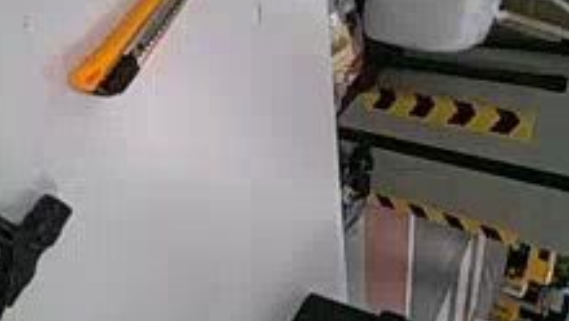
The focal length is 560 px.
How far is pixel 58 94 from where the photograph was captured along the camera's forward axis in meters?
0.348

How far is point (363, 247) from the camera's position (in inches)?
140.09

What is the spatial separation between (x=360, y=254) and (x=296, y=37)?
3.037 metres

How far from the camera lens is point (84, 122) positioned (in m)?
0.373

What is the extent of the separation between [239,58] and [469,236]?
21.989ft

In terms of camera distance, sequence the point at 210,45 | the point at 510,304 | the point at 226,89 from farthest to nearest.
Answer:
1. the point at 510,304
2. the point at 226,89
3. the point at 210,45

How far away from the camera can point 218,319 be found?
607 millimetres

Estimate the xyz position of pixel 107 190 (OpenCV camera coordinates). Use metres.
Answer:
(-0.133, 0.022, 0.410)

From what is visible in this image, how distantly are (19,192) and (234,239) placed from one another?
0.937 feet

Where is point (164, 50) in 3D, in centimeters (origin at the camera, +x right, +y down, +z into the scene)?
(-9.5, -8.6, 42.7)

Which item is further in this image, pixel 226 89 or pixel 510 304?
pixel 510 304

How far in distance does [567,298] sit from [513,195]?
885.3 cm

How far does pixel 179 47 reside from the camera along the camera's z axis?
44.3 cm

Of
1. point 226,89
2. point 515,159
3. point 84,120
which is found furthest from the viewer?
point 515,159

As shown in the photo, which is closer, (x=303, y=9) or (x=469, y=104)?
(x=303, y=9)

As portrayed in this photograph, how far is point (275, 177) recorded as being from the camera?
641mm

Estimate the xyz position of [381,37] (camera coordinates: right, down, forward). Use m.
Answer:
(0.446, -0.581, 2.662)

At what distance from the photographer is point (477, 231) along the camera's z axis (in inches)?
119.48

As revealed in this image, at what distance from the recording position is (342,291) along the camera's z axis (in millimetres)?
942

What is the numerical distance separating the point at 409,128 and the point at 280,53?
237.3cm

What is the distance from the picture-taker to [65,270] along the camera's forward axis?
15.48 inches

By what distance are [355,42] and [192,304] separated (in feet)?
6.948
